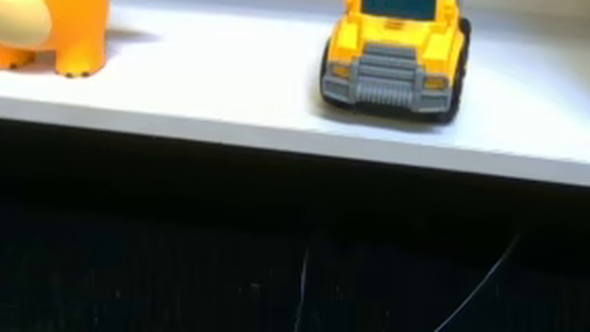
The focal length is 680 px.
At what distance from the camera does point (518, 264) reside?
0.364m

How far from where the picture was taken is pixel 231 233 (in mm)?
388

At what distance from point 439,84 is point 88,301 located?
201 mm

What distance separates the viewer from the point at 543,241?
0.381 metres

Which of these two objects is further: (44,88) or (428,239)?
(428,239)

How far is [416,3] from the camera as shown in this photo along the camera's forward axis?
0.942ft

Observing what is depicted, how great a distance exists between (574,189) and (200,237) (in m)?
0.239

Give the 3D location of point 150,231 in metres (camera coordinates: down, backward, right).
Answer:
(0.038, -0.390, -0.082)

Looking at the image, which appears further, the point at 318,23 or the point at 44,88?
the point at 318,23

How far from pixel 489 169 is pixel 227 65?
0.149 metres

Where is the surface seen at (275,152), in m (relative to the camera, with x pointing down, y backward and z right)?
(-0.009, -0.463, -0.012)

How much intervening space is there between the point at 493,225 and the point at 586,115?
9.9cm

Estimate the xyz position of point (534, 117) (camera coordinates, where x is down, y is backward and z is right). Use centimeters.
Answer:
(-2.3, -31.9, 11.6)

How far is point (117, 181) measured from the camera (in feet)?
1.435

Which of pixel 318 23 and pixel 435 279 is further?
pixel 318 23

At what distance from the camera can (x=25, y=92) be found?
0.334m

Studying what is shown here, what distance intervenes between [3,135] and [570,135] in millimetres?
378

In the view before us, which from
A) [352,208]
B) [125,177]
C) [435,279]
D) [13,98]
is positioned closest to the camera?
[13,98]

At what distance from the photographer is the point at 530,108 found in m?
0.325

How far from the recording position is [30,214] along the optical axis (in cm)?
40.5

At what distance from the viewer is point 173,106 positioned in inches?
12.59

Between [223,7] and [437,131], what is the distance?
7.75 inches

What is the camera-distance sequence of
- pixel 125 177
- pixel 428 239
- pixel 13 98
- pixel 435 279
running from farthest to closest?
pixel 125 177, pixel 428 239, pixel 435 279, pixel 13 98
